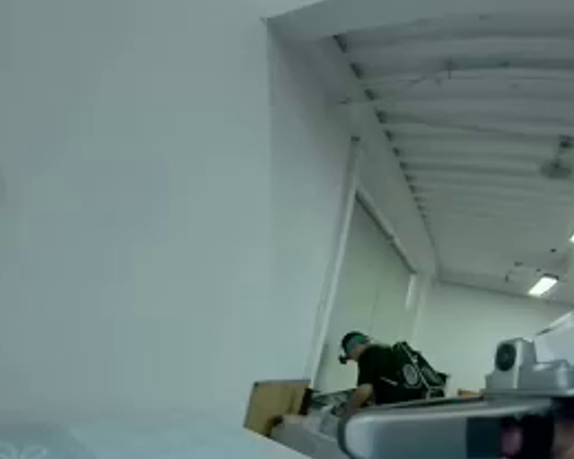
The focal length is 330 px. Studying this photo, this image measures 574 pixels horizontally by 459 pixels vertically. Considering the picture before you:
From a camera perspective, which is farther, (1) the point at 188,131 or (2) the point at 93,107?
(1) the point at 188,131

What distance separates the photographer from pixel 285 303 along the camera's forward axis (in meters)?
1.680

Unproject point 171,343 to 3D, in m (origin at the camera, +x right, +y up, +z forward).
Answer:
(-0.402, -0.387, 1.061)

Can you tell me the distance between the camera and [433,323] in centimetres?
425.4

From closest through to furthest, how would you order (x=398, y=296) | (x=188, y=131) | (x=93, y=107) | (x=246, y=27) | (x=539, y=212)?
(x=93, y=107), (x=188, y=131), (x=246, y=27), (x=539, y=212), (x=398, y=296)

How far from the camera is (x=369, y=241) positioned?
2.996m

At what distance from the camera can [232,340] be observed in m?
1.334

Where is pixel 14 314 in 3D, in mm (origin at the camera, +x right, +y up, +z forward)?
(-678, -179, 650)

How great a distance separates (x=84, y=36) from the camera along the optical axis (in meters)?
0.822

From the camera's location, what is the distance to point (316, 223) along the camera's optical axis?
191.4 cm

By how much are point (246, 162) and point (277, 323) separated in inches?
31.09

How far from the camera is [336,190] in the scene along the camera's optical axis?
6.967 feet

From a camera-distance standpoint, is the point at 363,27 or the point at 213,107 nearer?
the point at 213,107

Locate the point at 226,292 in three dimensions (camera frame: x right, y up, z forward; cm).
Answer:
(-24.2, -24.8, 130.3)

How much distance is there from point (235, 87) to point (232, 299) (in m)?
0.860

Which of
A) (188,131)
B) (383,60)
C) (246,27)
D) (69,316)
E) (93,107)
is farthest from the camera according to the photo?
(383,60)

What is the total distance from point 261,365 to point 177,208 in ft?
2.898

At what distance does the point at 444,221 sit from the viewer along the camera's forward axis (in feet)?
11.812

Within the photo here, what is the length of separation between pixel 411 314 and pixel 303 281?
3006mm

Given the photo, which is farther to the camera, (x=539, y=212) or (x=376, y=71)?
(x=539, y=212)

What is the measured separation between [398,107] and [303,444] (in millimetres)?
2130

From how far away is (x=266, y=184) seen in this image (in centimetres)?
151.3

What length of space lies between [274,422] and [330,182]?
140.8 centimetres
